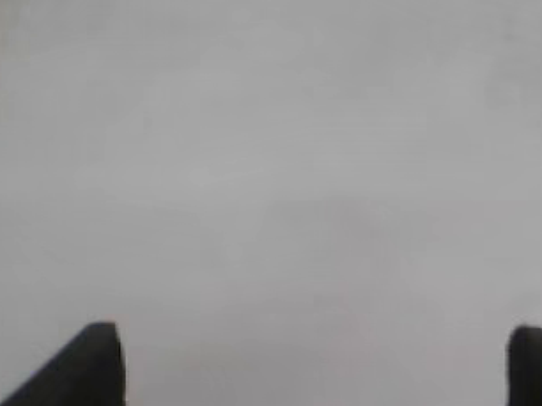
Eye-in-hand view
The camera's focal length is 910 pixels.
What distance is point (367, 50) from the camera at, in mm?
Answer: 436 mm
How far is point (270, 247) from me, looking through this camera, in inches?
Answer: 14.8 in
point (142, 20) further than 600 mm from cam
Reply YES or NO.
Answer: NO
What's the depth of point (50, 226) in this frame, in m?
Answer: 0.390 m
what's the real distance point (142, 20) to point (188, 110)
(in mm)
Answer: 66 mm
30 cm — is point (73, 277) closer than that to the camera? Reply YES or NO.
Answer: NO
